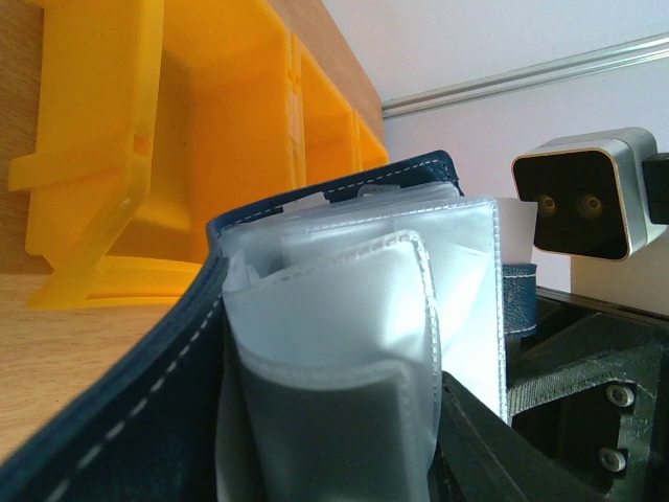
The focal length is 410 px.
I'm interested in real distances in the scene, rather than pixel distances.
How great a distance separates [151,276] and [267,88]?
0.460 ft

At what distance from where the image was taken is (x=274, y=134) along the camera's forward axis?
0.252 m

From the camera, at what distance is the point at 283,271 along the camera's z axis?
3.15 inches

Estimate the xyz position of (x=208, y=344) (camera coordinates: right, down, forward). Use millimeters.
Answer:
(-22, 17, 74)

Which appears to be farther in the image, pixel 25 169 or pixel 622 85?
pixel 622 85

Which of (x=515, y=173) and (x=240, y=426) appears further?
(x=515, y=173)

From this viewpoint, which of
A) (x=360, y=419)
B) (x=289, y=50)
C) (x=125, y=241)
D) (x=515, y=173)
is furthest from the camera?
(x=289, y=50)

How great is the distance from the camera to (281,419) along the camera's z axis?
0.077 metres

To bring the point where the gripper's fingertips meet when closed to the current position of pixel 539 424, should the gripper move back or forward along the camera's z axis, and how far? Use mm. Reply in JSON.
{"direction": "forward", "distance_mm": 53}

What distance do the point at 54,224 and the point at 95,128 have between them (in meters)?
0.044

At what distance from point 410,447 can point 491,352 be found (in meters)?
0.040

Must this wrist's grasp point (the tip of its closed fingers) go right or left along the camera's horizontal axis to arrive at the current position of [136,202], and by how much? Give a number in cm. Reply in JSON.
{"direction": "left", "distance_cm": 7.0}

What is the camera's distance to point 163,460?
0.057 metres

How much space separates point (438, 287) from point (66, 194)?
0.491ft

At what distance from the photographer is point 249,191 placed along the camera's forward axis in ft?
0.836

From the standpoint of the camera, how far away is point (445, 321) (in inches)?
3.85

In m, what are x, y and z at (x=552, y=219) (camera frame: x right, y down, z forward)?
(0.084, -0.011, 0.155)

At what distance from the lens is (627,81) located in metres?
0.693

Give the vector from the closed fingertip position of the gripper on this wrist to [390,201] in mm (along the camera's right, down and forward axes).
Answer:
(14, -45, 4)

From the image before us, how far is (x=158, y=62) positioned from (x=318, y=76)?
17.2cm

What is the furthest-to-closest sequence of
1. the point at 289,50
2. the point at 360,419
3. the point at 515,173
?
the point at 289,50, the point at 515,173, the point at 360,419

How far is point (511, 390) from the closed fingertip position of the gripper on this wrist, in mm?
55

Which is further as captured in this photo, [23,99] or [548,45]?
[548,45]

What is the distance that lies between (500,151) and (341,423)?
77.9cm

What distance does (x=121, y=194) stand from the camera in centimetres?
14.0

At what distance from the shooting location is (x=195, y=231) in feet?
0.885

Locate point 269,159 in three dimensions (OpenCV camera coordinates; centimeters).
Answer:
(-3.8, -5.4, 25.1)
